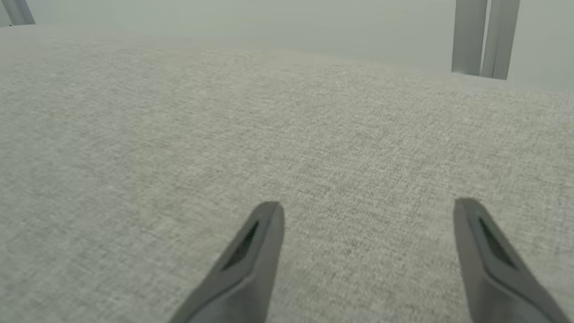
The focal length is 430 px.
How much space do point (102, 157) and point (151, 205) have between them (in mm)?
48

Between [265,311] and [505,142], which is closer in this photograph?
[265,311]

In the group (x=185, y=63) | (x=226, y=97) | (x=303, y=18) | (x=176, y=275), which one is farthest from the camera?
(x=303, y=18)

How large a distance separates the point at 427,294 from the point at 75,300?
9.3 cm

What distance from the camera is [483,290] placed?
0.258 feet

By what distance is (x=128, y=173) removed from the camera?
172 millimetres

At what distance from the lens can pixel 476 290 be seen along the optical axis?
0.081 metres

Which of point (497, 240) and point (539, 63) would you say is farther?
point (539, 63)

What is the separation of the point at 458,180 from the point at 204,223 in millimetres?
85

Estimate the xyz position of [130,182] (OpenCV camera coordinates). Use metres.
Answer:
(-0.056, 0.008, 0.166)

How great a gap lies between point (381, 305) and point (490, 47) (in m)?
0.497

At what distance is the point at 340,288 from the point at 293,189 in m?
0.047

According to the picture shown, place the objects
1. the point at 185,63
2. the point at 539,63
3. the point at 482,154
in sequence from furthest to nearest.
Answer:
the point at 539,63 → the point at 185,63 → the point at 482,154

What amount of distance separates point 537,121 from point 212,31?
68.8 cm

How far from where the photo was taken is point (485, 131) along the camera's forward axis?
164 mm

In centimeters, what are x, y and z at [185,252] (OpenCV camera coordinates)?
(-2.9, 2.7, 12.9)

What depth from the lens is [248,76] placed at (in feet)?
0.814

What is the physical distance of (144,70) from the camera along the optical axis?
0.913 feet

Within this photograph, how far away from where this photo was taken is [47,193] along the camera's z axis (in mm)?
170

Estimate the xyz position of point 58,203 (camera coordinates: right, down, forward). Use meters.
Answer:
(-0.080, 0.015, 0.162)

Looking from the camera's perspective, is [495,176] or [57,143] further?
[57,143]

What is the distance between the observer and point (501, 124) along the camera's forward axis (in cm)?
16.8

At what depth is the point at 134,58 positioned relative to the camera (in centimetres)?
30.6
